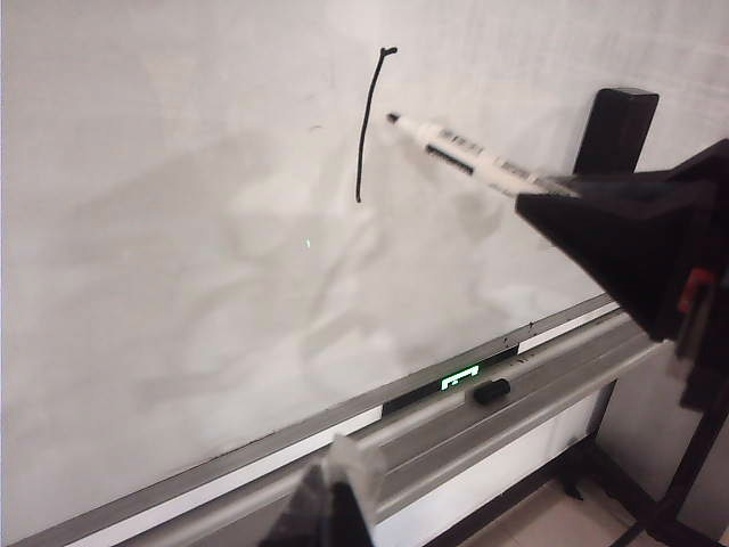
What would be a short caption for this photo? Robot gripper drawing on a whiteboard
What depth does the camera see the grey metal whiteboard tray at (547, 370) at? approximately 51.3 centimetres
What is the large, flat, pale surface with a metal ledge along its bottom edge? A whiteboard
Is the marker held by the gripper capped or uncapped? Uncapped
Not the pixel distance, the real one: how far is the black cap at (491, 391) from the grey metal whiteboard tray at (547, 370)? approximately 8.2 centimetres
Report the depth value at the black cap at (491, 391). approximately 46.6 centimetres
